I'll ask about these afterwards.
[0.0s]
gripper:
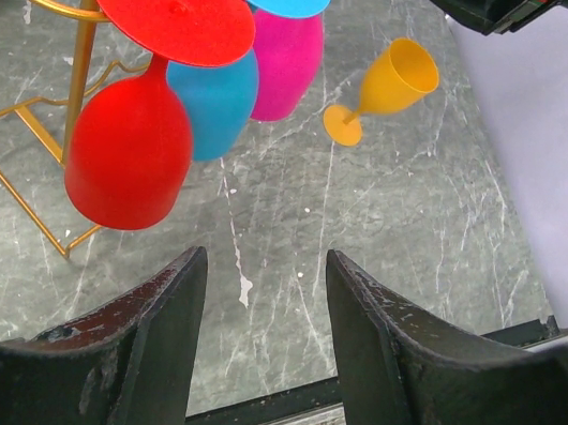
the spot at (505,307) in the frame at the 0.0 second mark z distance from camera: 72.3 centimeters
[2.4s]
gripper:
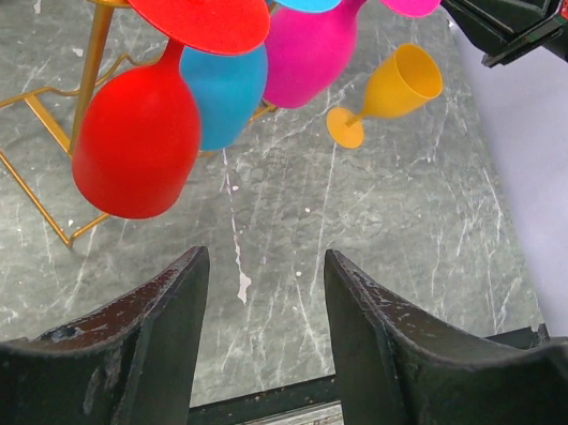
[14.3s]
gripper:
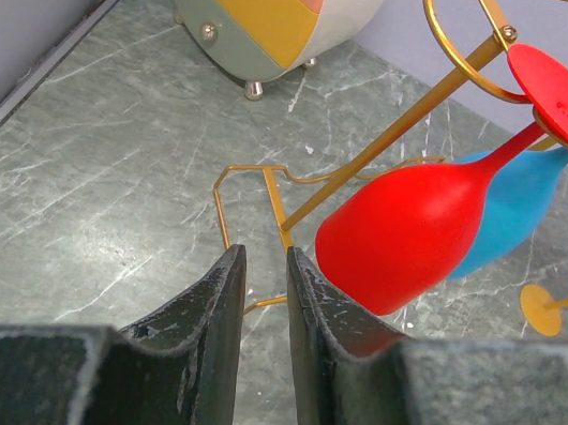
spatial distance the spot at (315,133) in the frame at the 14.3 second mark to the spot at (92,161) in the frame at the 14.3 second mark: 29.6 centimeters
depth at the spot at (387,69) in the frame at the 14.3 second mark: 72.4 centimeters
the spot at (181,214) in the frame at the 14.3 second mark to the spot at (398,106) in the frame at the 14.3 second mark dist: 41.7 centimeters
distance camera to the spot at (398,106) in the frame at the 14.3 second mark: 69.1 centimeters
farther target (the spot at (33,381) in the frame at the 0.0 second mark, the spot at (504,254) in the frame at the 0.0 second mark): The spot at (504,254) in the frame at the 0.0 second mark
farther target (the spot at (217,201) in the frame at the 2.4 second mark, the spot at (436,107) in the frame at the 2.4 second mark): The spot at (436,107) in the frame at the 2.4 second mark
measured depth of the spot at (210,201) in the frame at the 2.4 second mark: 53.3 centimeters
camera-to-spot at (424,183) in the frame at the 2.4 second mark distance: 74.4 centimeters
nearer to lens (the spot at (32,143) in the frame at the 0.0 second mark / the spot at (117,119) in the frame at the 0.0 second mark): The spot at (117,119) in the frame at the 0.0 second mark
